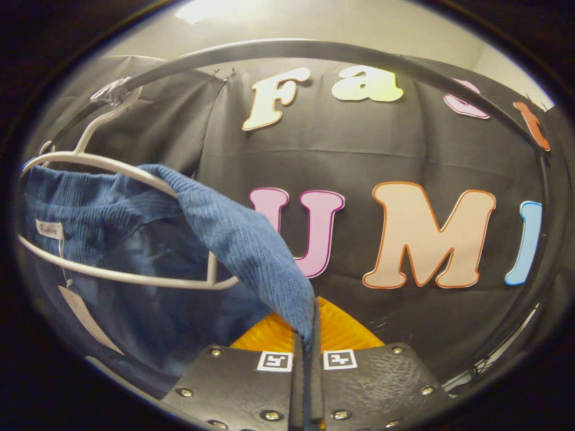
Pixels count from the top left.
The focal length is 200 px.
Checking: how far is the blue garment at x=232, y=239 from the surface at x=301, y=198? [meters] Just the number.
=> 0.445
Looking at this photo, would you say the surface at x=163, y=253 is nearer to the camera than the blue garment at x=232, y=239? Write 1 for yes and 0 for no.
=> 0
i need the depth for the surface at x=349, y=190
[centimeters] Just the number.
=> 46.9
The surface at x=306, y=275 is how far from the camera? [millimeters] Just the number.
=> 516
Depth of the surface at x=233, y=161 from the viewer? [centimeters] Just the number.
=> 68.4
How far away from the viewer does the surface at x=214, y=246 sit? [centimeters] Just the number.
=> 9.3
